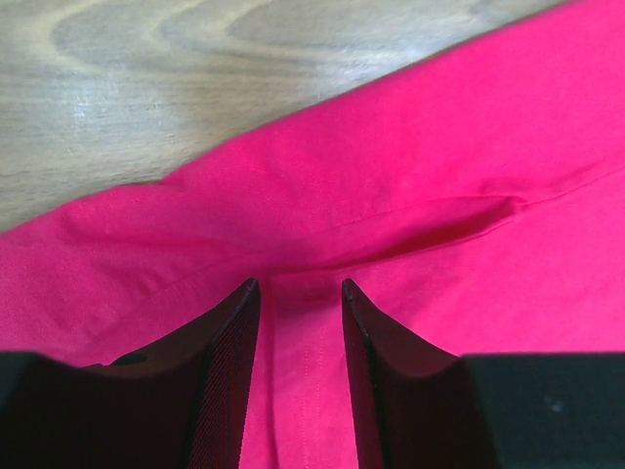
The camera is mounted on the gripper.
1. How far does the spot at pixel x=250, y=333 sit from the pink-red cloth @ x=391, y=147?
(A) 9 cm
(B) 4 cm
A
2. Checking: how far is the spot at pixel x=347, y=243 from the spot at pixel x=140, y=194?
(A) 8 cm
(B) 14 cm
A
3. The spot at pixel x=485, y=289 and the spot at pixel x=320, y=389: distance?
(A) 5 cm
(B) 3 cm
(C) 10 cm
C
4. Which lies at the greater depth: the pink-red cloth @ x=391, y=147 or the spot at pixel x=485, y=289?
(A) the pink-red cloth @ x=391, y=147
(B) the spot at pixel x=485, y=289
B
